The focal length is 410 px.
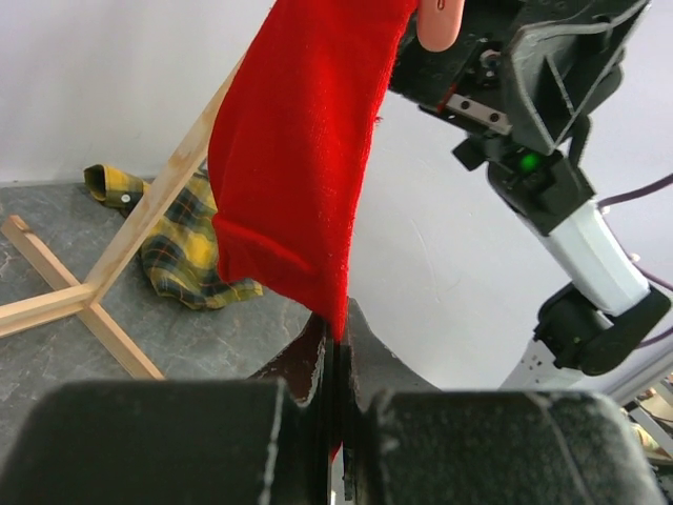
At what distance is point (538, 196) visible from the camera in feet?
1.112

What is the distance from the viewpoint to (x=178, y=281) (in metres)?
0.560

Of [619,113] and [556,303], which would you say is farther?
[619,113]

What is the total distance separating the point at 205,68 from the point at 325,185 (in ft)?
2.451

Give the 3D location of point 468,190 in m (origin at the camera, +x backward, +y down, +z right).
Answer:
(-0.846, -0.130, 0.259)

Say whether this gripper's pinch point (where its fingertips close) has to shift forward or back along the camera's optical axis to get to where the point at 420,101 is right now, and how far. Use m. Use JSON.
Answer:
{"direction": "forward", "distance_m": 0.108}

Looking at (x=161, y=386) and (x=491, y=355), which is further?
(x=491, y=355)

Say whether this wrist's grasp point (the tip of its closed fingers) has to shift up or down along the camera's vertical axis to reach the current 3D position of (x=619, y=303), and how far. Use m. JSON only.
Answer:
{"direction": "down", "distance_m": 0.036}

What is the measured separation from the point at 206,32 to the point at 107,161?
278mm

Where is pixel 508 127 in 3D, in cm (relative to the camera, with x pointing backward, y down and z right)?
(-24.1, -7.5, 9.8)

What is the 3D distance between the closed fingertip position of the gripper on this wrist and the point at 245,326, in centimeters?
56.1

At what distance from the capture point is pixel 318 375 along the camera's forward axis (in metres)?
0.081

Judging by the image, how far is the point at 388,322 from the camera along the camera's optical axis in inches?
37.00

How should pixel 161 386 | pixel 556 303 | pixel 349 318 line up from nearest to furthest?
pixel 161 386 → pixel 349 318 → pixel 556 303

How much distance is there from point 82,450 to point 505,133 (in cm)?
26.0

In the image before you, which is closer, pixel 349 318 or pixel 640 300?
pixel 349 318

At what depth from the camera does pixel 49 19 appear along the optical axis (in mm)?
453

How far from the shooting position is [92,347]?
0.451 m

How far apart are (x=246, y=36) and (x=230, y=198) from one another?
76.0 cm

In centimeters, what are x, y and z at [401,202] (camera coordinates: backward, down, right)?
(-88.2, -11.1, 12.5)

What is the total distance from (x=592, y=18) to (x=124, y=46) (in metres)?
0.580

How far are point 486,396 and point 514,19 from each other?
0.278 metres

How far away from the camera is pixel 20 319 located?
39.2 cm

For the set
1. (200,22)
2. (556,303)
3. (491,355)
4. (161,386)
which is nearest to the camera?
(161,386)

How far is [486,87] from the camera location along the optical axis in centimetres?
25.7

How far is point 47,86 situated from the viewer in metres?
0.512

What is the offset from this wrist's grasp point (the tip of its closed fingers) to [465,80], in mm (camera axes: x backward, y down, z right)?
(-110, -129, 79)
